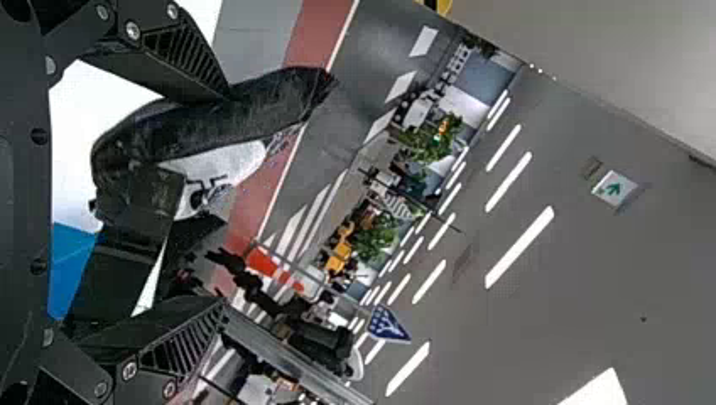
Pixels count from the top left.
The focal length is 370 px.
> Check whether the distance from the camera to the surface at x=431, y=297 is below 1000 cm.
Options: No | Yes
Yes
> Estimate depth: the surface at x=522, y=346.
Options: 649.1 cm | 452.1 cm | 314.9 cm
314.9 cm
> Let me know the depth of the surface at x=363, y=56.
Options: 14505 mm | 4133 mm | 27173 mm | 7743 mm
4133 mm
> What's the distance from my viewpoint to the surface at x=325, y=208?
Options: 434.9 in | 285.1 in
285.1 in
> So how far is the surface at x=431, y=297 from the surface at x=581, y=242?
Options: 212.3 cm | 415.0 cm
415.0 cm
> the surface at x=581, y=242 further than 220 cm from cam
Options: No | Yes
Yes
